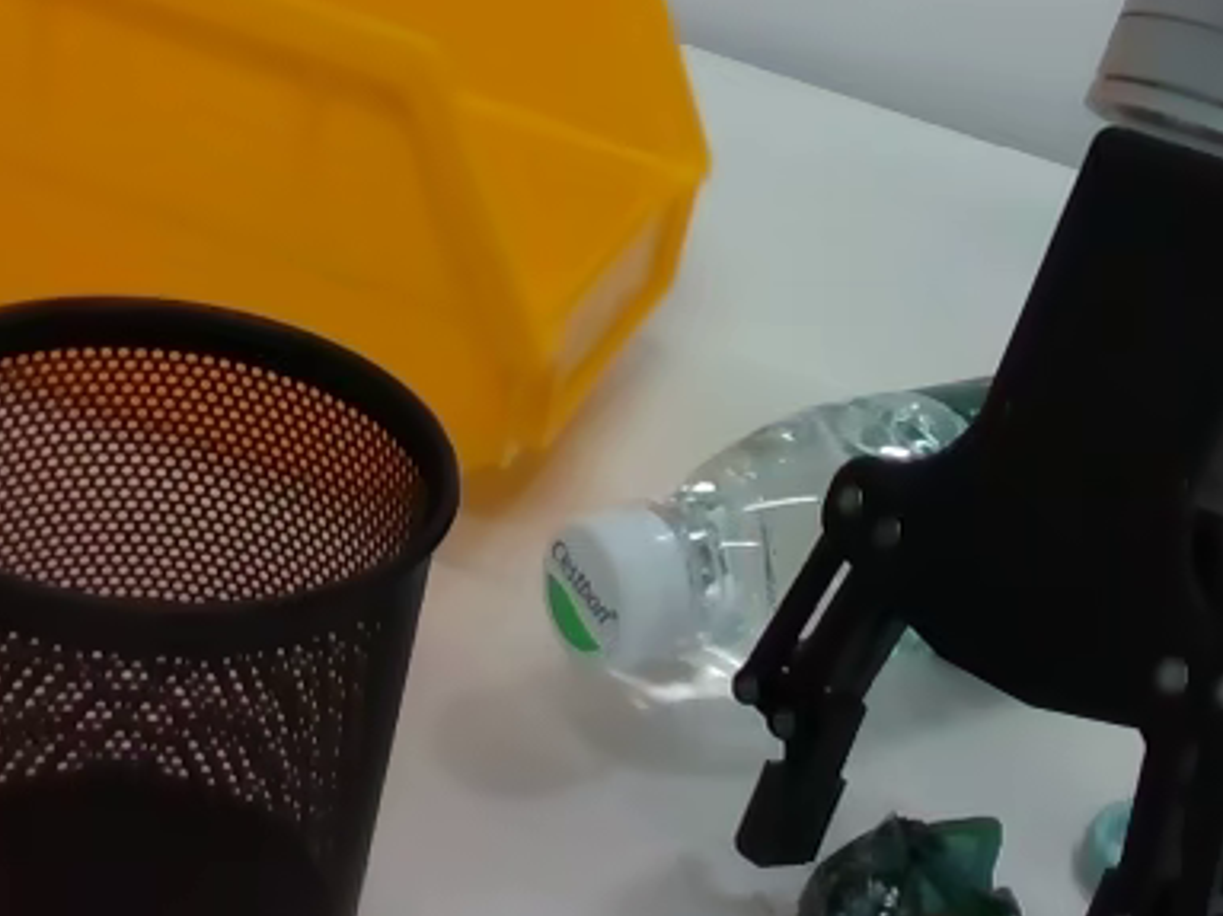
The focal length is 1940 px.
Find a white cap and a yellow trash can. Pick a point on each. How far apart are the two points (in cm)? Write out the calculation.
White cap: at (617, 569), depth: about 38.1 cm
Yellow trash can: at (113, 20), depth: about 40.0 cm
Offset in the image plane: about 15.2 cm
Depth offset = 40.0 - 38.1 = 1.9 cm
Total distance = sqrt(offset in the image plane^2 + depth offset^2) = sqrt(15.2^2 + 1.9^2) = 15.3 cm
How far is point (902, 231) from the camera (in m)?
0.672
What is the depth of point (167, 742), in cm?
25.5
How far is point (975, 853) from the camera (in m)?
0.354
